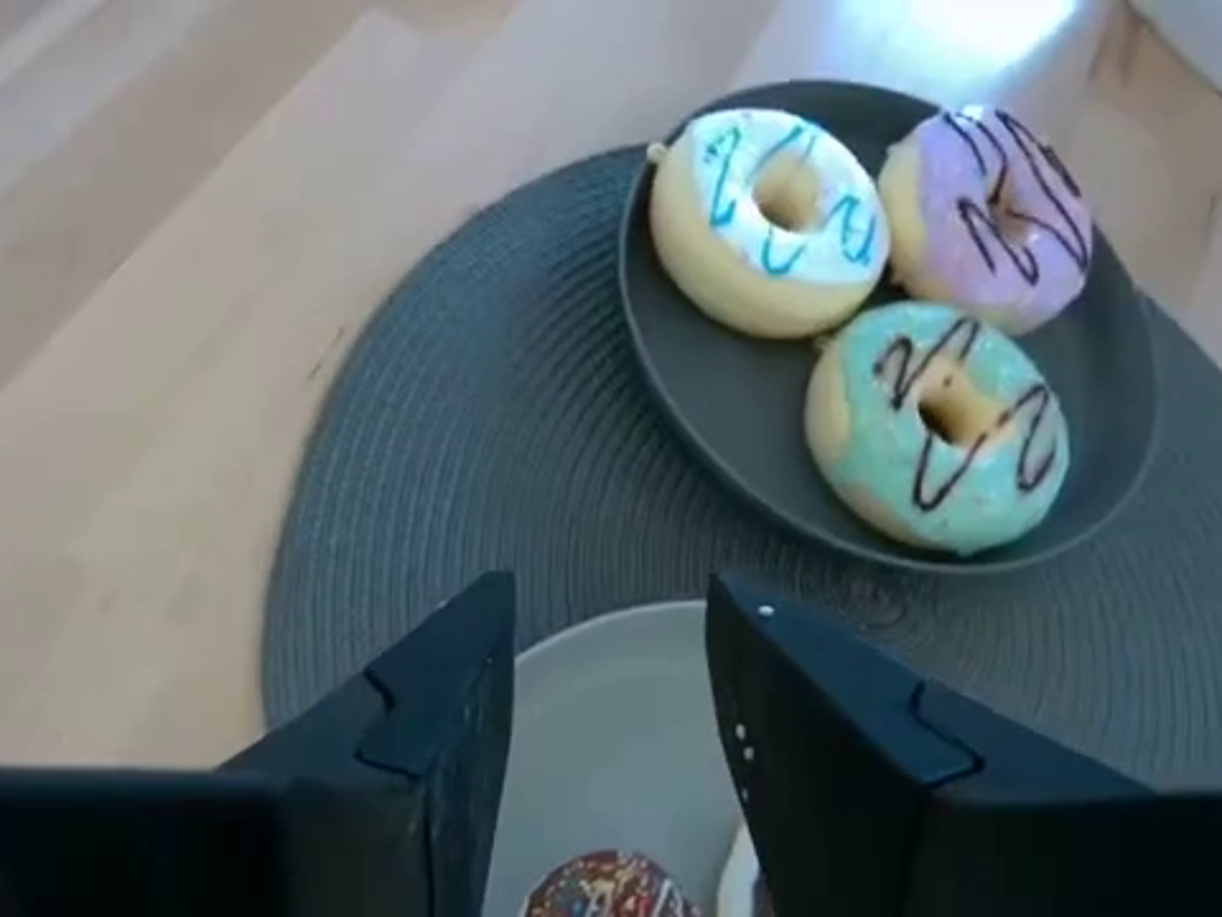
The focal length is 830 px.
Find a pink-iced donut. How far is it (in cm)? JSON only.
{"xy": [976, 187], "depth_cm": 27.5}
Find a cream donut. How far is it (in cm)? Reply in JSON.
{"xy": [777, 276], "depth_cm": 25.8}
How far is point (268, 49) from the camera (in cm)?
30.8
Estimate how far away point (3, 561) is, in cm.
22.4
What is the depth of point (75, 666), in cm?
21.7
